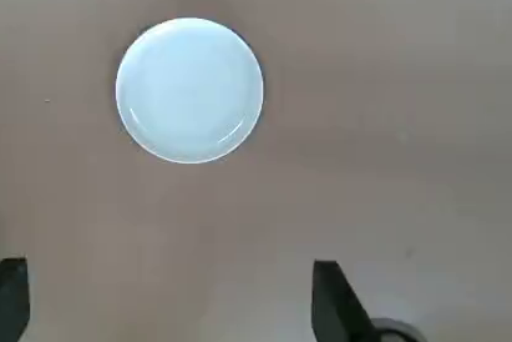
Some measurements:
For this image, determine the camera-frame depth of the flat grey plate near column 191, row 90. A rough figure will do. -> About 62 cm.
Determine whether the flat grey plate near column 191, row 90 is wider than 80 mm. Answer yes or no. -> Yes.
